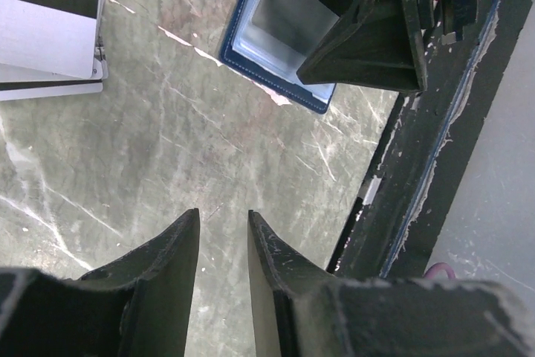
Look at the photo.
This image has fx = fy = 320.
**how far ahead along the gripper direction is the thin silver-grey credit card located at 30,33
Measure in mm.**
95 mm

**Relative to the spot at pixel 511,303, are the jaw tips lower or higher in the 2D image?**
higher

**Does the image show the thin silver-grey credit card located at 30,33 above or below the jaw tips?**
above

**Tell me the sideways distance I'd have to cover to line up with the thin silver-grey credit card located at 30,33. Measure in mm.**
111 mm left

